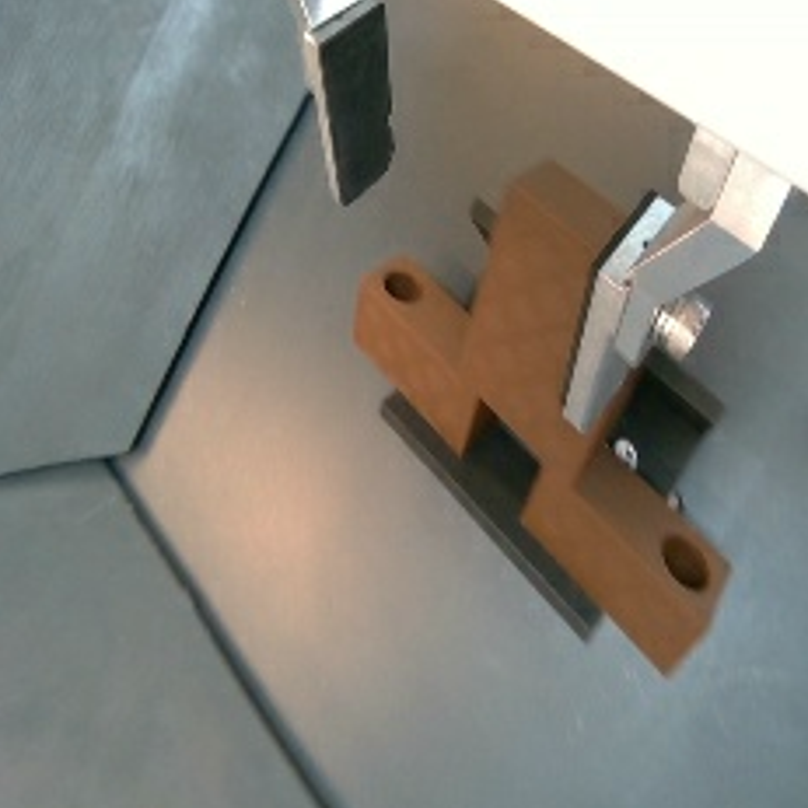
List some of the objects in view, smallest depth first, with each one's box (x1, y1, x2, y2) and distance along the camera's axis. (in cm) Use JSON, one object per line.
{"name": "brown plastic block", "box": [462, 164, 623, 476], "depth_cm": 18.2}
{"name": "brown plastic block", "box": [521, 448, 728, 675], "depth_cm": 20.1}
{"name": "brown plastic block", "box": [353, 259, 490, 455], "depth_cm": 24.6}

